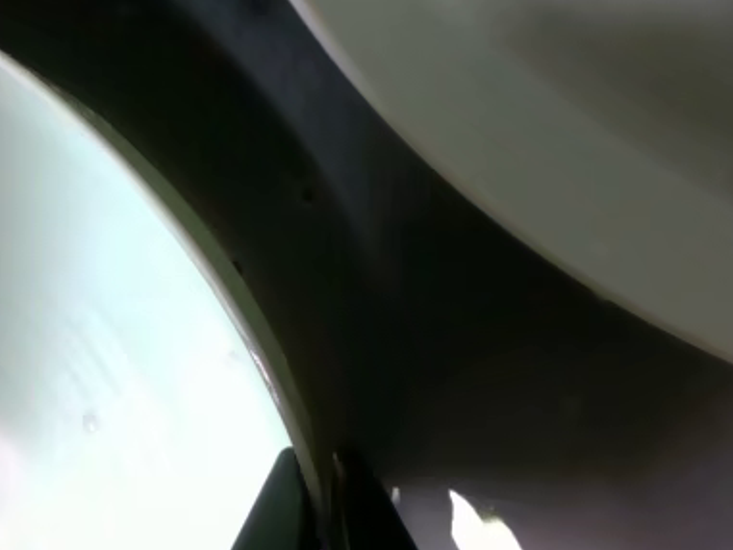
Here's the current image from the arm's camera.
Input: Distance from camera: which is greater, the point at (x=29, y=489) or the point at (x=589, y=381)?
Output: the point at (x=29, y=489)
Input: I'd like to know the distance between the point at (x=29, y=489) and the small pale scrap seen at (x=483, y=539). No need to be exact.
Output: approx. 0.09 metres
Input: Please tell me the depth of the small pale scrap seen at (x=483, y=539) as seen from the camera. No need to be exact.
Output: approx. 0.10 metres
